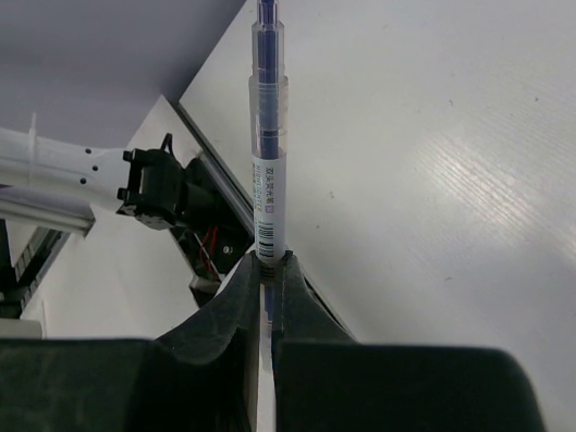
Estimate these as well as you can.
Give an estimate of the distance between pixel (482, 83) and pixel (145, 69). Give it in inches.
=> 21.8 in
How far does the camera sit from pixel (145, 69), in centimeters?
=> 73.1 cm
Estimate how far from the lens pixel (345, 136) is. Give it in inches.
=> 19.8 in
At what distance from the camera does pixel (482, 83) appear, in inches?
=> 16.2 in
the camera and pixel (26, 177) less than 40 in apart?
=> yes
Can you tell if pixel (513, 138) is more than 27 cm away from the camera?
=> yes
